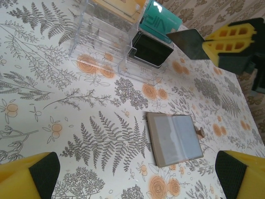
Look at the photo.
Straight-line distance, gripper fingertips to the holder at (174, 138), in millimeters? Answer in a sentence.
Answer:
The separation between the fingertips and the holder at (174, 138) measures 247mm.
